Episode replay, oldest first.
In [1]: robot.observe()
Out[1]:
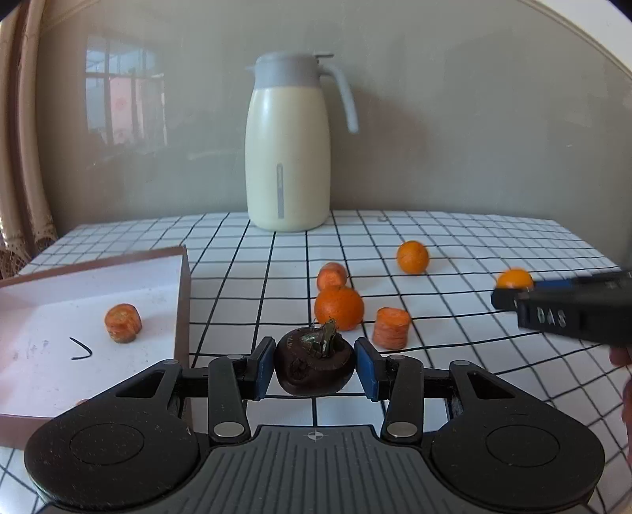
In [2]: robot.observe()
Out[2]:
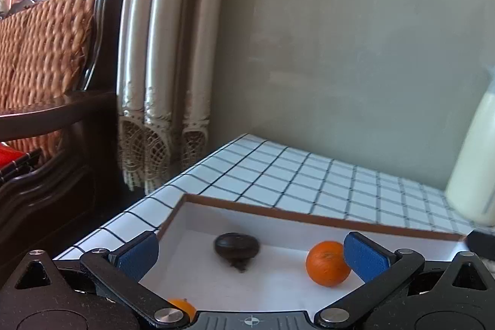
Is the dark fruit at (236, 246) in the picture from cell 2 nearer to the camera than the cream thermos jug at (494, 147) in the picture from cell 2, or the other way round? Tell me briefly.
Should be the dark fruit.
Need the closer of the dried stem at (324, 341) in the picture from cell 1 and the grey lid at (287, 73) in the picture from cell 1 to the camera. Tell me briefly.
The dried stem is the nearer one.
